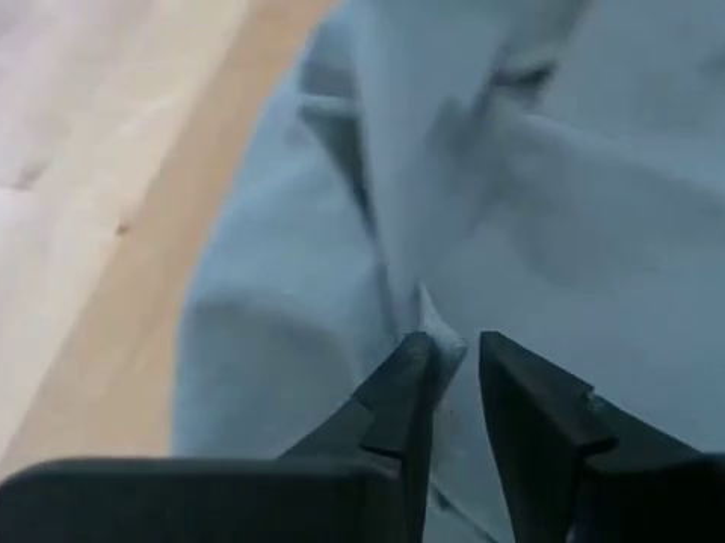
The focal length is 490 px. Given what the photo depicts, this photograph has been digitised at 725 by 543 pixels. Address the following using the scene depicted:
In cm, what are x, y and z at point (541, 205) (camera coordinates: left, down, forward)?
(-6.3, -2.3, 16.6)

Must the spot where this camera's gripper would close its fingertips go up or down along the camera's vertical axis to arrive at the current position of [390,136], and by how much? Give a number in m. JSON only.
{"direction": "up", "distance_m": 0.062}

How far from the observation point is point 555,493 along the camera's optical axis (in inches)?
2.44

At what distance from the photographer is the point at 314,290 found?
0.459 ft

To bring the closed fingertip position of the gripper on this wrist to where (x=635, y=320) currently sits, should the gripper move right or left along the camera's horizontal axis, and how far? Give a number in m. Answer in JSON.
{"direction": "right", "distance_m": 0.067}

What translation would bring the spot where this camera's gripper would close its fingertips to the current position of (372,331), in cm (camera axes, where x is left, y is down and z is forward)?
(1.7, -0.3, 3.0)

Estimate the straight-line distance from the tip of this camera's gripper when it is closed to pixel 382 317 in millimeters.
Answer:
36

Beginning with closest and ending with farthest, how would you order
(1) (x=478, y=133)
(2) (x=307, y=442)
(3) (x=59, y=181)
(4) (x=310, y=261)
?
(2) (x=307, y=442) → (4) (x=310, y=261) → (1) (x=478, y=133) → (3) (x=59, y=181)

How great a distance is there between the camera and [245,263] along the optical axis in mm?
146

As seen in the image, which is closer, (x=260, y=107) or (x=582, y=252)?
(x=582, y=252)

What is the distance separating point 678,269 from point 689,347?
2.6 centimetres

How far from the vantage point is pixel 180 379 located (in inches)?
5.96

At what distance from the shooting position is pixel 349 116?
0.160 metres

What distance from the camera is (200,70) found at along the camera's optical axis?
22.9 centimetres

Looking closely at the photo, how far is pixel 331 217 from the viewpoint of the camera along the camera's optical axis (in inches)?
5.87

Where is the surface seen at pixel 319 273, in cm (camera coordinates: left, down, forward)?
(1.2, 0.1, 14.2)

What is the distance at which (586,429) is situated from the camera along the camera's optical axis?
6.0 cm

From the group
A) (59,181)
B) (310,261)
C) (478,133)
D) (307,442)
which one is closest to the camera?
(307,442)

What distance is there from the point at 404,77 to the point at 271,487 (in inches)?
5.84

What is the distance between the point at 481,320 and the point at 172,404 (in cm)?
9.8

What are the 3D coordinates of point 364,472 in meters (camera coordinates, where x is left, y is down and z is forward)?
(0.000, 0.016, 0.039)

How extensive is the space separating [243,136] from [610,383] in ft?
0.554

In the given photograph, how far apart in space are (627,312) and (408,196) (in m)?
0.080

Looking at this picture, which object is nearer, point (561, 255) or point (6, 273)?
point (561, 255)

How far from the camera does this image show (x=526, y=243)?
0.163m

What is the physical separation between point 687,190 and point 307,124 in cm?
13.2

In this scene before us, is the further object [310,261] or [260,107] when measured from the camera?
[260,107]
